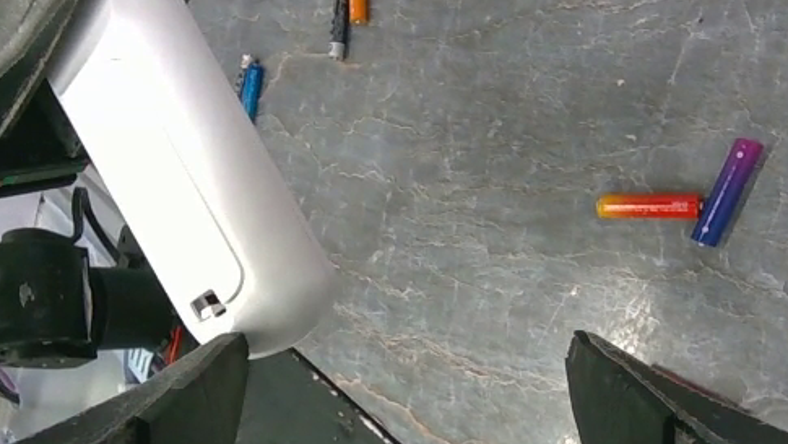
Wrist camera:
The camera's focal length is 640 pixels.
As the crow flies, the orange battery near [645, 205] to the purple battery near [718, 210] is 2.9 centimetres.
